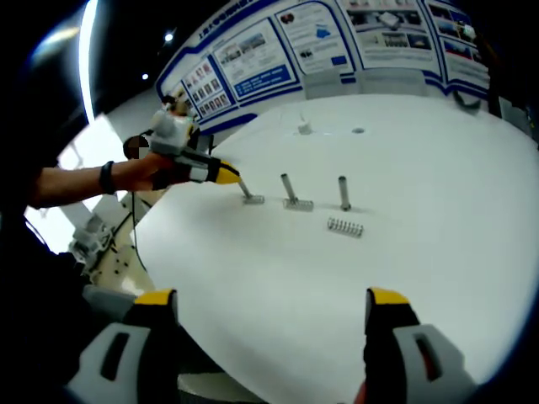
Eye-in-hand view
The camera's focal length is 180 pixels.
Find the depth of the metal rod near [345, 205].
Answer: 9.9 inches
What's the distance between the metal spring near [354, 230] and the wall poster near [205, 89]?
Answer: 136.6 inches
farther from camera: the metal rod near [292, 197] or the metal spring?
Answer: the metal rod
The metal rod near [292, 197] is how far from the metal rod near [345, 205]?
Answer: 3.7 inches
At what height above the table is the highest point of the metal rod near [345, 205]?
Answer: 2.1 inches
